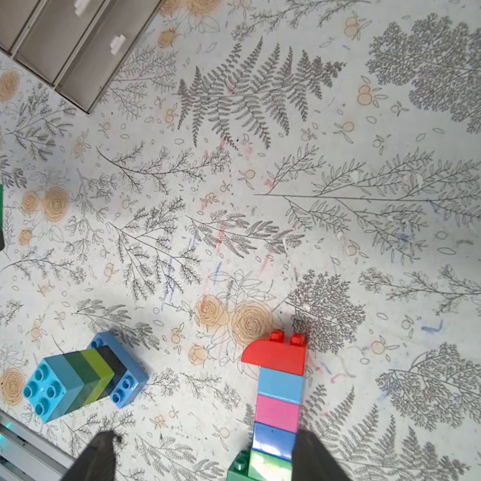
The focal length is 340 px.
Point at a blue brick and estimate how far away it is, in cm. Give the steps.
Position in the image: (280, 386)
Edges: (259, 380), (302, 391)
Apparent size = √((302 − 259)² + (391 − 380)²) = 44 px
Actual size ≈ 3.2 cm
Depth = focal length × actual size ÷ apparent size = 340 × 3.2 ÷ 44 = 24.7 cm
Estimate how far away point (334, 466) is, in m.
0.079
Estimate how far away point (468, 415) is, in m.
0.234
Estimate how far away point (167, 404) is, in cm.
31.7
